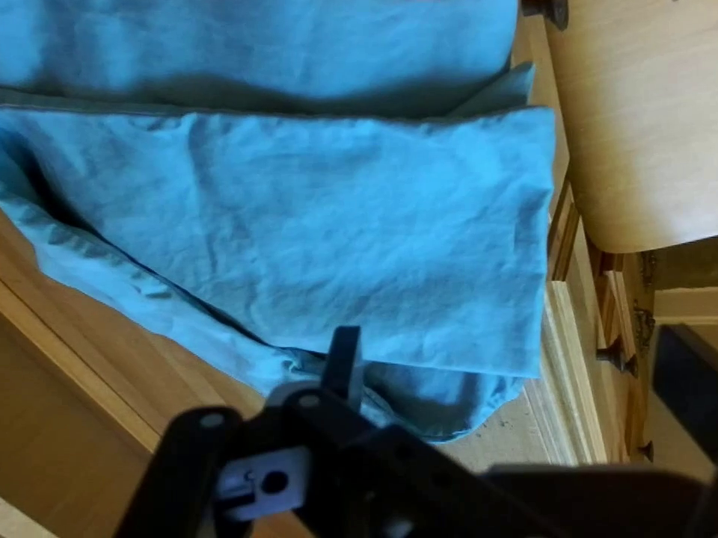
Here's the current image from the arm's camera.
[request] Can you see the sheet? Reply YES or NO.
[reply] YES
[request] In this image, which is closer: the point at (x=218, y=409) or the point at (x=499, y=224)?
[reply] the point at (x=218, y=409)
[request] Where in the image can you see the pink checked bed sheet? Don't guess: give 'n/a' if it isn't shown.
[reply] n/a
